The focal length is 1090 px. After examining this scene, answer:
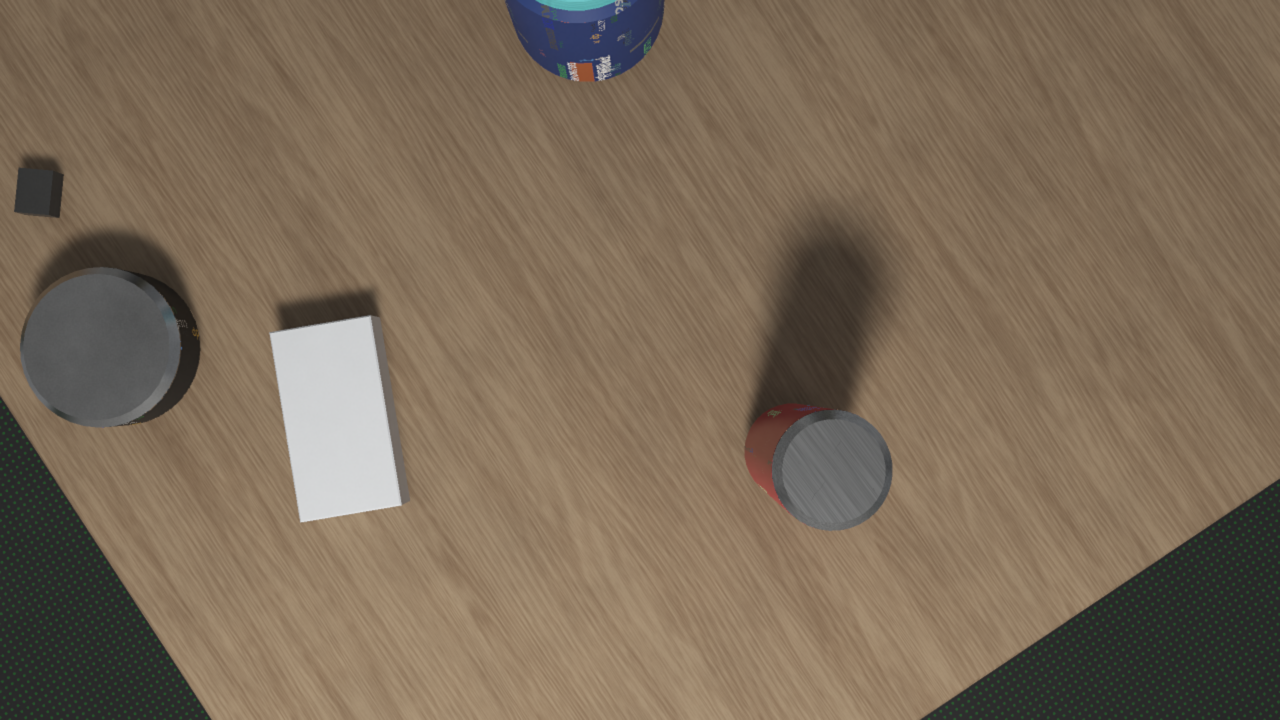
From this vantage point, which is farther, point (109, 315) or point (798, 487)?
point (109, 315)

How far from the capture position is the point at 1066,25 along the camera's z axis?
612mm

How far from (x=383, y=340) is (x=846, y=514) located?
0.916ft

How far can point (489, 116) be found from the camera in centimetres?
61.1

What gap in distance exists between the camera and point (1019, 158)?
611mm

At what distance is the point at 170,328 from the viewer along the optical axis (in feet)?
1.89

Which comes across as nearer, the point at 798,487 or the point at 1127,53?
the point at 798,487

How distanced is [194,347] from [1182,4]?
58.1 centimetres

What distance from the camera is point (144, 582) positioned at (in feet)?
1.99

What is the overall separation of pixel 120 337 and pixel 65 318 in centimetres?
3.1

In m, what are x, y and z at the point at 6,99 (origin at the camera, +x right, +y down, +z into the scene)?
(-0.355, -0.146, 0.612)

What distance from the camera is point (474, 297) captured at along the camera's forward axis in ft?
2.00

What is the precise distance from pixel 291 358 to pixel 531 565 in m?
0.17

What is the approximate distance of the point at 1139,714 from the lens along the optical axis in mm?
1428

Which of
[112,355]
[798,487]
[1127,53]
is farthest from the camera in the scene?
[1127,53]

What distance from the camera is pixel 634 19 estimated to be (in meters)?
0.53

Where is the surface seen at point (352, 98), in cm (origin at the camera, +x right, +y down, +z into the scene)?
(-16.1, -14.7, 61.1)
